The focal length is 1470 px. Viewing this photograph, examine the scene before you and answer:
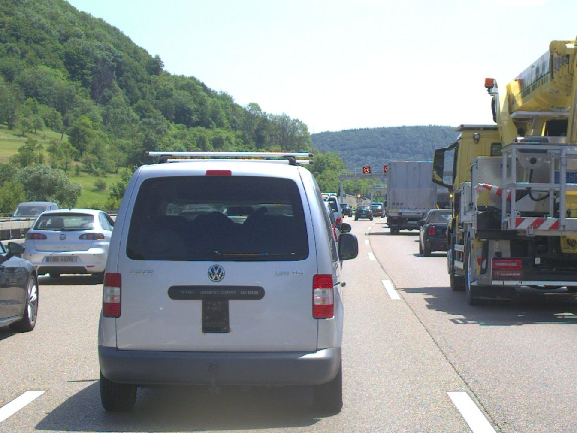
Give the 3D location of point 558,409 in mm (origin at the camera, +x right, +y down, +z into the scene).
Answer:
(1993, 1409, 10784)

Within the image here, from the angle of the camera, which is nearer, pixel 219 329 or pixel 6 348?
pixel 219 329

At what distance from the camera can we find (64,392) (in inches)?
465

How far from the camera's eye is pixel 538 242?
2106cm

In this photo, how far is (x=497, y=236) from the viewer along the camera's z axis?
20.6 meters

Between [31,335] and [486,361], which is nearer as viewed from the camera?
[486,361]

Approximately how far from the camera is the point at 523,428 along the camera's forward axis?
9.88 meters

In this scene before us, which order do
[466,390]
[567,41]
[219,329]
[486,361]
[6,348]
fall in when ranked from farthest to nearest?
[567,41], [6,348], [486,361], [466,390], [219,329]

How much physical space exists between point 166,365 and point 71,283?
59.6ft

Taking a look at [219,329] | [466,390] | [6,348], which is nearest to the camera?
[219,329]

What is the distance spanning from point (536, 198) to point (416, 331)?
362cm

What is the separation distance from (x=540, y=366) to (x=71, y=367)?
4.36 m

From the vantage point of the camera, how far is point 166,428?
32.8 ft

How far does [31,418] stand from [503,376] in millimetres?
4493

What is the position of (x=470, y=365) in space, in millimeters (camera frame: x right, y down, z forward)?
(1714, 1393, 13786)

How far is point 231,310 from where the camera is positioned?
9.75m

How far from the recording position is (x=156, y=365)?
378 inches

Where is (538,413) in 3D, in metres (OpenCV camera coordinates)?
(1.82, 1.42, 10.65)

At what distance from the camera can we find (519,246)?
2089cm

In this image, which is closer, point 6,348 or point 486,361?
point 486,361

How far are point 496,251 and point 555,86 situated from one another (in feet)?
8.09

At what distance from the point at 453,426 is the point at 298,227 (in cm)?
179

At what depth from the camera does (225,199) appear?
11.8m
